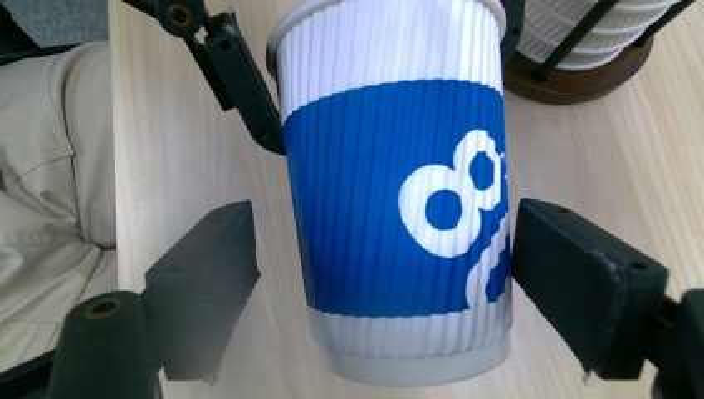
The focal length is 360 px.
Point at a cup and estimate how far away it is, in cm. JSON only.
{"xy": [391, 206], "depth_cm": 8.0}
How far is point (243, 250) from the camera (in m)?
0.09
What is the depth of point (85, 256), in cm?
30.1
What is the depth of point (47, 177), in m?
0.28
